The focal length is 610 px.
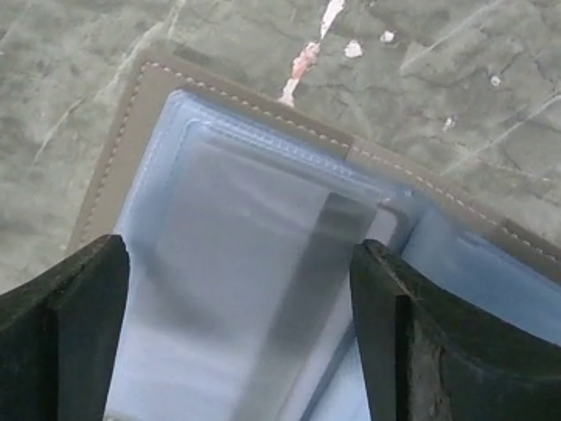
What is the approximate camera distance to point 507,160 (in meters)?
0.157

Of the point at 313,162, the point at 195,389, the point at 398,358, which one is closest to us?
the point at 398,358

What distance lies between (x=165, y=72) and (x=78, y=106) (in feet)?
0.085

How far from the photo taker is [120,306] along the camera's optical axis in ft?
0.459

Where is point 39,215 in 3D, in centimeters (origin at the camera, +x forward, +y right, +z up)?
(17.2, -6.9, -0.1)

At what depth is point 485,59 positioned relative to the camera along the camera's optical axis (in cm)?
14.9

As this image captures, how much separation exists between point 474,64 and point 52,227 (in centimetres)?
12.3

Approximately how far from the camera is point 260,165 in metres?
0.149

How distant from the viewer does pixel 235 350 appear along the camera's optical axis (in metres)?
0.169

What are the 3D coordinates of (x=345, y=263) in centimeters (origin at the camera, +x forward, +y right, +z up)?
(15.8, 1.7, -1.3)

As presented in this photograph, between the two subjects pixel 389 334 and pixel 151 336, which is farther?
pixel 151 336

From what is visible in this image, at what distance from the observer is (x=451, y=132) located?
0.156 m

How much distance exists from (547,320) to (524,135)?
4.7 centimetres

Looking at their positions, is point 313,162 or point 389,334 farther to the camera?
point 313,162

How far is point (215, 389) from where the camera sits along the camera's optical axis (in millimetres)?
174

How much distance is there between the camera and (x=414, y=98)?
6.04 inches

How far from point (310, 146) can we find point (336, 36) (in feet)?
0.094

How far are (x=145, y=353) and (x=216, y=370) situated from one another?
20mm

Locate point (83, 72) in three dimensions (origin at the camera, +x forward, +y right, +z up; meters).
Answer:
(0.157, -0.052, 0.036)

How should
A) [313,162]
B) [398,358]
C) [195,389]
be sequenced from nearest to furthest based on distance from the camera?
1. [398,358]
2. [313,162]
3. [195,389]

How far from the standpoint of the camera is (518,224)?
0.163 meters

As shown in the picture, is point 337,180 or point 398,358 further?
point 337,180

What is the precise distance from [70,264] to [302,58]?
7.4 cm
